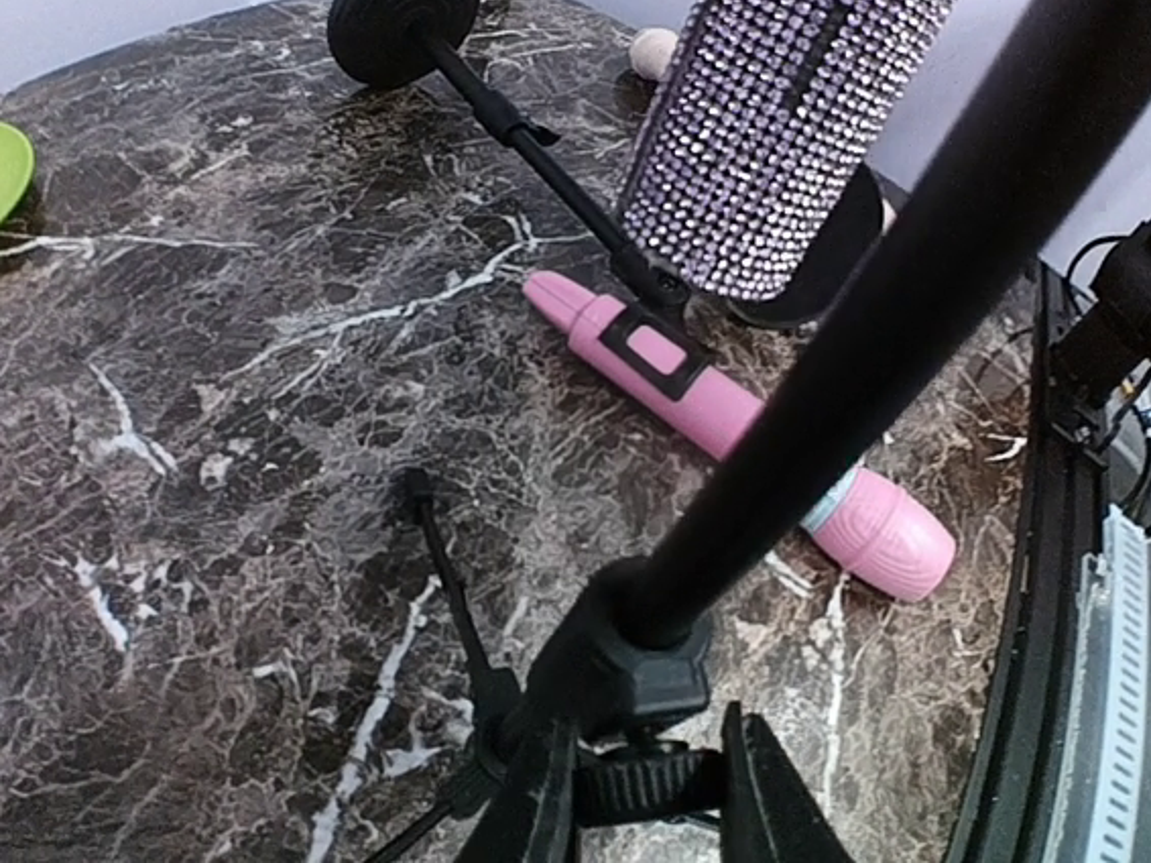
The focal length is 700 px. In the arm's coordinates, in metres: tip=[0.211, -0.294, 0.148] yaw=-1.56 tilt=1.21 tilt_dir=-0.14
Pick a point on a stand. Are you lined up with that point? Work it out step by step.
Stand: at (1119, 9)
Spot straight below the gripper: (650, 748)
Gap right in the image ≈ -0.006 m (measured parallel to the ground, though from here the point appears right of the landing spot)
Gap up in the image ≈ 0.016 m
Image right, in the arm's axes = (cos(yaw), sin(yaw)) = (cos(-1.56), sin(-1.56)) = (0.011, -1.000)
Image up, in the arm's axes = (-sin(yaw), cos(yaw)) = (1.000, 0.011)
Move = gap right × image right + gap up × image up = -0.006 × (0.011, -1.000) + 0.016 × (1.000, 0.011) = (0.016, 0.006) m
New position = tip + move = (0.211, -0.294) + (0.016, 0.006) = (0.227, -0.288) m
Length of the move = √(0.016² + 0.006²) = 0.017 m
Lined up (within 0.02 m)? 0.017 < 0.02, so yes
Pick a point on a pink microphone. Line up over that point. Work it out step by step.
Pink microphone: at (869, 526)
Spot straight below the gripper: (650, 748)
Gap right in the image ≈ 0.138 m
Gap up in the image ≈ 0.123 m
Image right, in the arm's axes = (cos(yaw), sin(yaw)) = (cos(-1.56), sin(-1.56)) = (0.011, -1.000)
Image up, in the arm's axes = (-sin(yaw), cos(yaw)) = (1.000, 0.011)
Move = gap right × image right + gap up × image up = 0.138 × (0.011, -1.000) + 0.123 × (1.000, 0.011) = (0.125, -0.137) m
New position = tip + move = (0.211, -0.294) + (0.125, -0.137) = (0.336, -0.431) m
Length of the move = √(0.125² + (-0.137)²) = 0.185 m
Lined up before moving (within 0.02 m)? 0.185 ≥ 0.02, so no
